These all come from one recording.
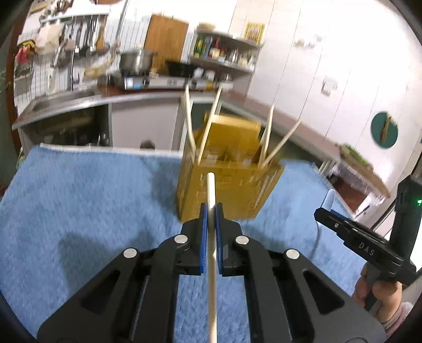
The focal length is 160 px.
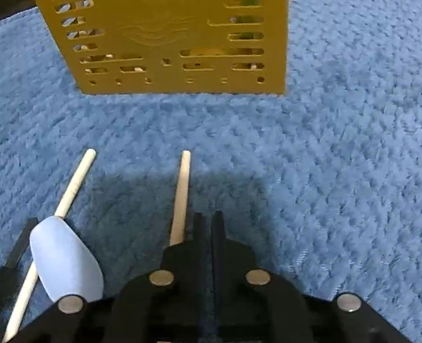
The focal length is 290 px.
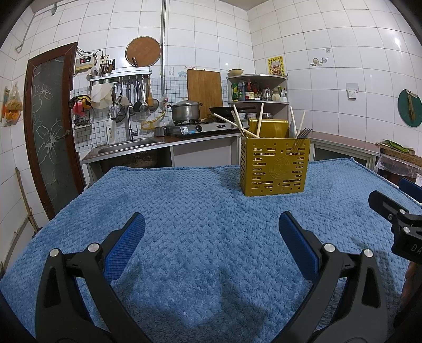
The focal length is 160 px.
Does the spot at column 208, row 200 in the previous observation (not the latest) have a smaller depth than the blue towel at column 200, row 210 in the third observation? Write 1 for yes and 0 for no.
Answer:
1
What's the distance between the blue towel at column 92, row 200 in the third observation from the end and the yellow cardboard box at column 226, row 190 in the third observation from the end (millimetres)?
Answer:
243 millimeters
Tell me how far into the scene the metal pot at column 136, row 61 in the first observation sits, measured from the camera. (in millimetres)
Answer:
818 millimeters
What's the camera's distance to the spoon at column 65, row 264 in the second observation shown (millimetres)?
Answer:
127 millimeters
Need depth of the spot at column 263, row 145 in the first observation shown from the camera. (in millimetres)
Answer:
278 millimeters
